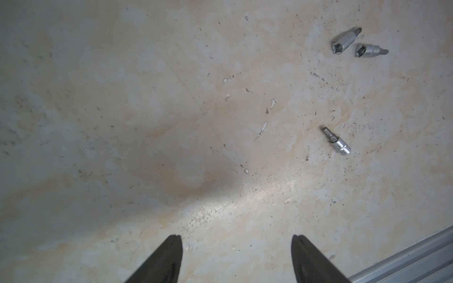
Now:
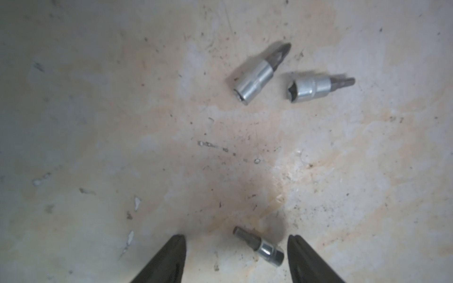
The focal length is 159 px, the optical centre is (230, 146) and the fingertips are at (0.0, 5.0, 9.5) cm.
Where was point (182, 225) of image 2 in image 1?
[293, 123]
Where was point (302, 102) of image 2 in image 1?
[363, 59]
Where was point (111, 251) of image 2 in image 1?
[251, 134]
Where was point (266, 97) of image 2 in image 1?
[346, 53]
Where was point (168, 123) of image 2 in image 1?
[298, 58]
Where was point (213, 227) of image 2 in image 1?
[310, 127]
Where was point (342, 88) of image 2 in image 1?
[381, 55]
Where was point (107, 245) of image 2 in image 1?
[250, 129]
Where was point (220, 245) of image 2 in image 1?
[311, 141]
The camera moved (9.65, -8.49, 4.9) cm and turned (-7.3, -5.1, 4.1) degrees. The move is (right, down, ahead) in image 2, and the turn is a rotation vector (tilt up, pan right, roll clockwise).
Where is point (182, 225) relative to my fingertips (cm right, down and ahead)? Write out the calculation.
Match in image 1: (293, 123)
Lens distortion: small
With the camera's turn undone = (293, 123) rotated by (7.3, 5.1, -4.1) degrees = (309, 95)
Parallax in y = 95 − 225 = -130 px
Pixels from centre = 95 − 146 = -51 px
Depth = (focal length × move down − pixels from centre × move ahead) ÷ parallax = (159 × (-8.49) − (-51) × 4.9) ÷ (-130) = (-1349.91 − (-249.9)) ÷ (-130) = -1100.01 ÷ (-130) = 8.5 cm
Right of the camera ≈ -2.6 cm
Down from the camera ≈ 3.9 cm
From the fingertips = (right, down, depth) − fingertips = (-2.6, 3.9, 8.5) − (0.0, 5.0, 9.5) = (-2.6, -1.1, -1.0) cm
Between the fingers? maybe
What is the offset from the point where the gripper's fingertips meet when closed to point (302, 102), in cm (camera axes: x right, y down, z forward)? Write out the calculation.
Match in image 1: (363, 59)
Lens distortion: small
With the camera's turn undone = (363, 59) rotated by (7.3, 5.1, -4.1) degrees = (395, 9)
Parallax in x = 395 − 302 = 93 px
Pixels from centre = 395 − 230 = 165 px
Depth = (focal length × move right − pixels from centre × move ahead) ÷ parallax = (159 × 9.65 − 165 × 4.9) ÷ 93 = (1534.35 − 808.5) ÷ 93 = 725.85 ÷ 93 = 7.8 cm
Right of the camera = (x − centre x) × depth ÷ focal length = (302 − 230) × 7.8 ÷ 159 = 3.5 cm
Down from the camera = (y − centre y) × depth ÷ focal length = (102 − 146) × 7.8 ÷ 159 = -2.2 cm
From the fingertips = (right, down, depth) − fingertips = (3.5, -2.2, 7.8) − (0.0, 5.0, 9.5) = (3.5, -7.2, -1.7) cm
Between the fingers? no
